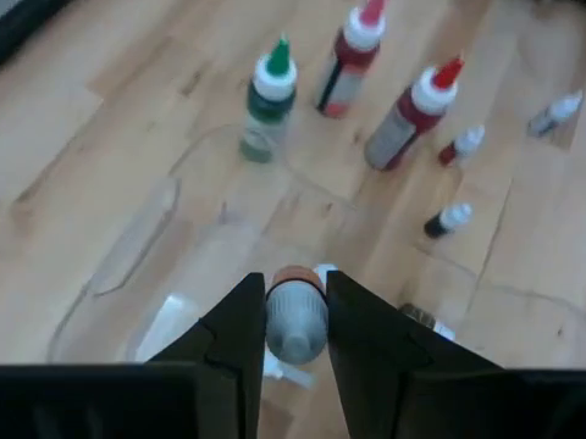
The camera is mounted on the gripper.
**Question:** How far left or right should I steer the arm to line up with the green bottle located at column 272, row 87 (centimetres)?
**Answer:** Left: 0.5 cm

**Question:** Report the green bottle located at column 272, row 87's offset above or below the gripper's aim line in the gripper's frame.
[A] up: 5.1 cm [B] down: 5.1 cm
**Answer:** A

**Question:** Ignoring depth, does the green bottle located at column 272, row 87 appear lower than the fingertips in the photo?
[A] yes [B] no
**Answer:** B

